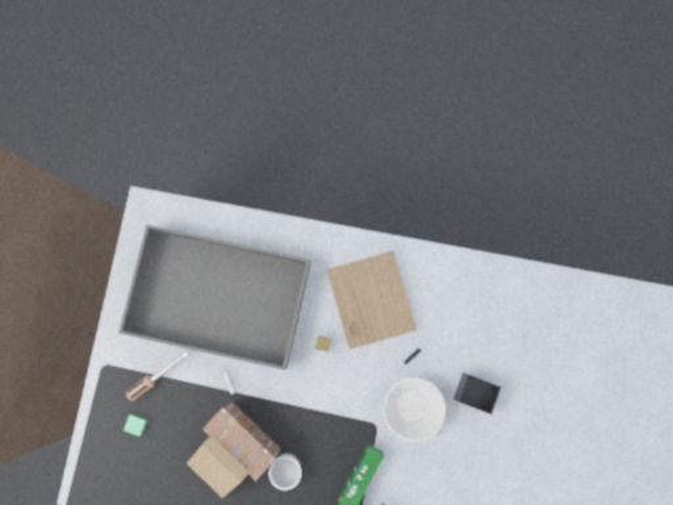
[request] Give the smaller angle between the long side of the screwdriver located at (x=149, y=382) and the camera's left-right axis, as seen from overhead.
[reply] 37 degrees
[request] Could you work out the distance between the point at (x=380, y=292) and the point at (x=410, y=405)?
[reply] 22.1 cm
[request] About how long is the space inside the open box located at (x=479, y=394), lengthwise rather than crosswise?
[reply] 6.1 cm
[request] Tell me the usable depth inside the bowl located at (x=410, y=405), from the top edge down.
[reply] 3.8 cm
